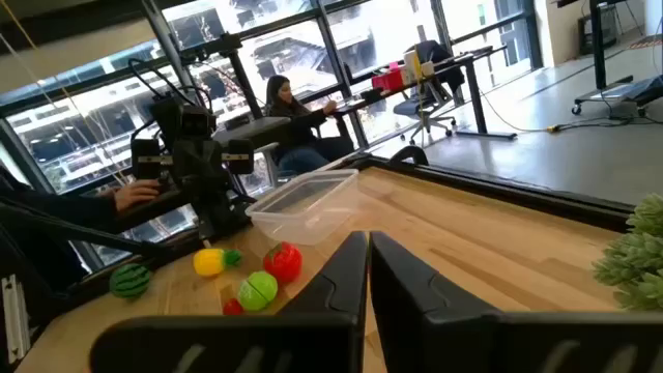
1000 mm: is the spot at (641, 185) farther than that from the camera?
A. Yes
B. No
A. Yes
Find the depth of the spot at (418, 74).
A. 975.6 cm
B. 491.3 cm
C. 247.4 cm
C. 247.4 cm
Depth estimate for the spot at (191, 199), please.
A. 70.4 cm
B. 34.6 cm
A. 70.4 cm
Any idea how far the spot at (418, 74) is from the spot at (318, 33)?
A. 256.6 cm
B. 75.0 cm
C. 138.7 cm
C. 138.7 cm
